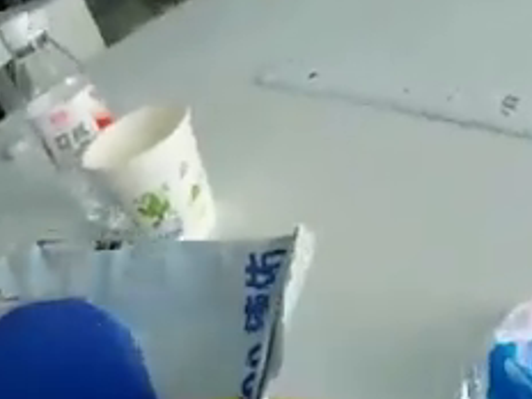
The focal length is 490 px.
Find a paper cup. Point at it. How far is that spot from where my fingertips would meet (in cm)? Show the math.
Where the fingertips would meet: at (281, 383), depth: about 12.8 cm
Paper cup: at (143, 159), depth: about 27.9 cm
Ahead = object depth - fingertip depth = 27.9 - 12.8 = 15.1 cm
Right of the fingertips: about -6.8 cm
Down from the fingertips: about -7.1 cm
Distance = sqrt(ahead^2 + right^2 + down^2) = sqrt(15.1^2 + (-6.8)^2 + (-7.1)^2) = 18.0 cm
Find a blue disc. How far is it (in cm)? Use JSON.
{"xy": [51, 393], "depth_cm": 15.3}
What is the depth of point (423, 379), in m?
0.197
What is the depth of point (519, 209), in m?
0.249
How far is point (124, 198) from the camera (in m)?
0.301
